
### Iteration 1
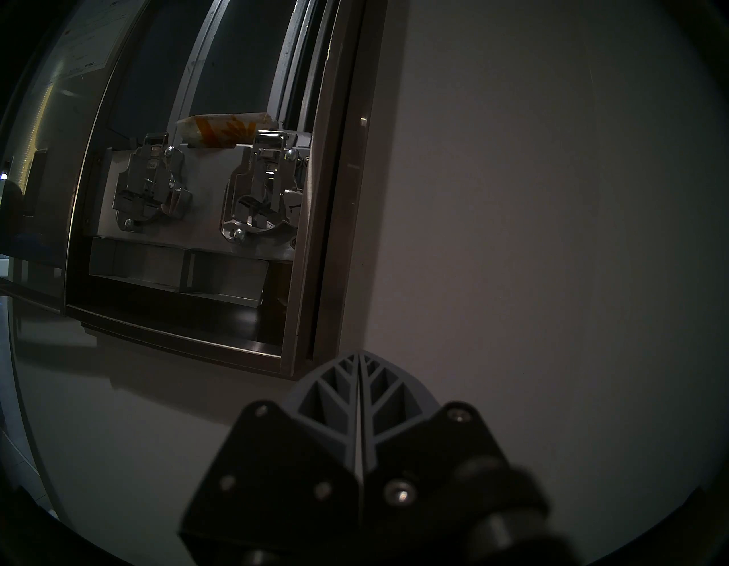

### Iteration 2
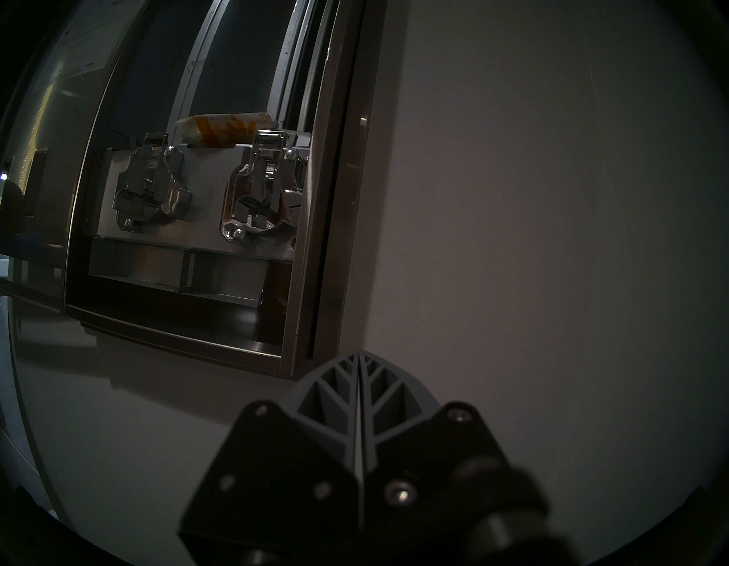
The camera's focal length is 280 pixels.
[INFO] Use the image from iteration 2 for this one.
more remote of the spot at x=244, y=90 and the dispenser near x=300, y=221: spot at x=244, y=90
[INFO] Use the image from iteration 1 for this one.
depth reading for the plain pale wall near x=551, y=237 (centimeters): 25.4
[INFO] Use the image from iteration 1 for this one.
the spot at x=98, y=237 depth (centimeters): 25.5
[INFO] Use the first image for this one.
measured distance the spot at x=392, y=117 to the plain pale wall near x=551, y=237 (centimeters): 19.6
